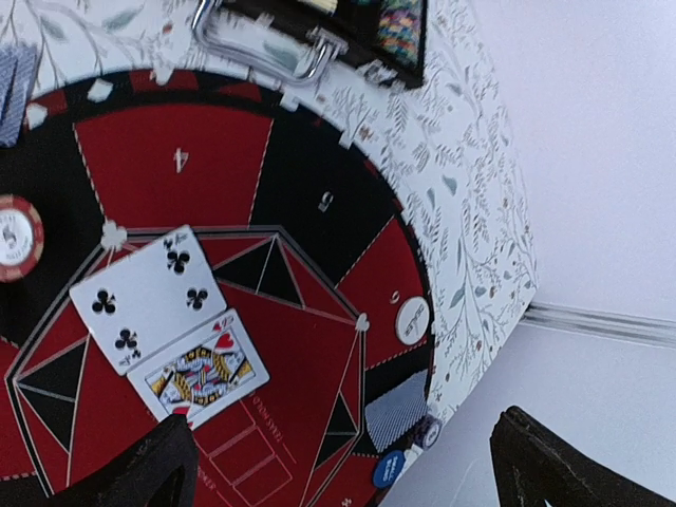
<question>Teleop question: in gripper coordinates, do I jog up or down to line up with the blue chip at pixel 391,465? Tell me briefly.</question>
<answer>Go down.</answer>
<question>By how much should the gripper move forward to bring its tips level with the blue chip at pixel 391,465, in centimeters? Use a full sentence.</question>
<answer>Depth-wise, along the approach, the blue chip at pixel 391,465 lies in front of the fingers by 14.8cm.</answer>
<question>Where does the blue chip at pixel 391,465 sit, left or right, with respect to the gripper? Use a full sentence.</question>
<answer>To line up with the blue chip at pixel 391,465, the gripper must shift right.</answer>
